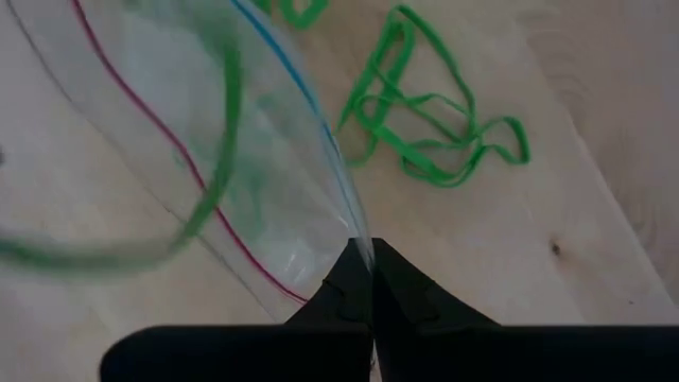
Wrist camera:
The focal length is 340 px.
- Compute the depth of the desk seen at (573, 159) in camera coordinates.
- 17.7 cm
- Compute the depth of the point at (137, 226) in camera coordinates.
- 21.0 cm
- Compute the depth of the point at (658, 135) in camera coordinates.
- 17.1 cm
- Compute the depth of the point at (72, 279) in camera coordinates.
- 22.0 cm
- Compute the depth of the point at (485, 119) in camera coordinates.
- 17.9 cm
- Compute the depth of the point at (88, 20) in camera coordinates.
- 19.5 cm
